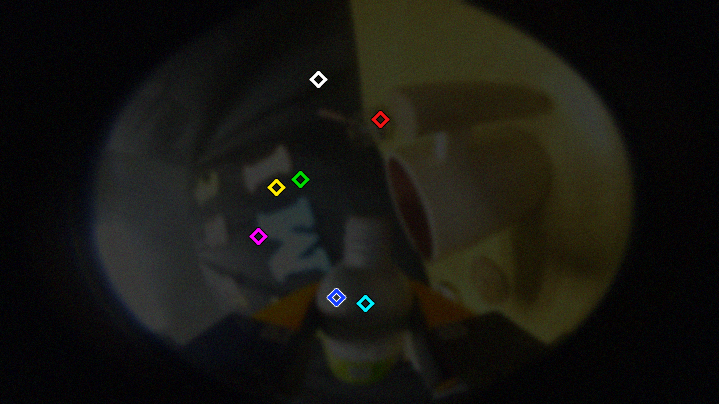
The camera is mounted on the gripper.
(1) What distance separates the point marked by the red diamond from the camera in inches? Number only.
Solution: 14.6
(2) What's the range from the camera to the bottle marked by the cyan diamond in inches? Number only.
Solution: 3.5
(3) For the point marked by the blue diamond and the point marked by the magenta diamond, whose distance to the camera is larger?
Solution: point marked by the magenta diamond
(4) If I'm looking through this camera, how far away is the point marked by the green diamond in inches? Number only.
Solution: 28.6
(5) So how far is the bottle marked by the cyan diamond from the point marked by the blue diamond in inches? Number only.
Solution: 0.7
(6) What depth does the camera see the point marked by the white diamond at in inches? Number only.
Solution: 24.7
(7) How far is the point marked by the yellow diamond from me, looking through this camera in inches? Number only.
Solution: 28.9
